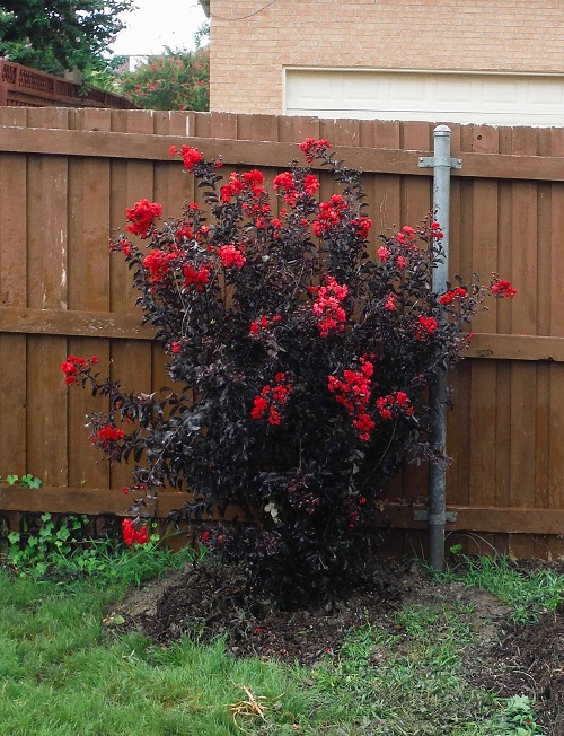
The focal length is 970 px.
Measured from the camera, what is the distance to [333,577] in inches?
164

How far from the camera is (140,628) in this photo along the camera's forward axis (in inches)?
159

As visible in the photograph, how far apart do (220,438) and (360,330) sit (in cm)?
72

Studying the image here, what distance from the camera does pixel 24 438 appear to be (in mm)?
4867

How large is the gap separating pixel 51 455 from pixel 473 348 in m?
2.16

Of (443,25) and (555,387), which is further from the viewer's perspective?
(443,25)

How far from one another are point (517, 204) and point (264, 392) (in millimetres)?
1815

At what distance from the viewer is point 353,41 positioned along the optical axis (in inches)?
392

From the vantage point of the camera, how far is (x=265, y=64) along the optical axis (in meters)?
10.0

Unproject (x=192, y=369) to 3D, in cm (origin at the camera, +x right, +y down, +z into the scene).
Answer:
(-35, 1, 384)

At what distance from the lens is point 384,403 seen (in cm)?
392

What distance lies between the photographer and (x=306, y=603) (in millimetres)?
4145

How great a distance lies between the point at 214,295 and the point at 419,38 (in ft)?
22.7

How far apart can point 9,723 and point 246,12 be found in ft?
27.4

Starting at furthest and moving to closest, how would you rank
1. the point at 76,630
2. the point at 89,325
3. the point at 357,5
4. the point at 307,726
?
the point at 357,5
the point at 89,325
the point at 76,630
the point at 307,726

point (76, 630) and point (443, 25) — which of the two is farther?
point (443, 25)

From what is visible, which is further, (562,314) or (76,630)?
(562,314)

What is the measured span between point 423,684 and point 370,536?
2.92ft

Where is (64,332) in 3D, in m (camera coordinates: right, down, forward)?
(-1.07, -0.17, 4.78)

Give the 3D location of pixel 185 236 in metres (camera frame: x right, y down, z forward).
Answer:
(-0.39, -0.54, 3.96)

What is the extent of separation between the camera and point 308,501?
3.83m

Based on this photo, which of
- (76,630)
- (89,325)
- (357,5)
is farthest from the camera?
(357,5)

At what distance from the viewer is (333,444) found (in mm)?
3939
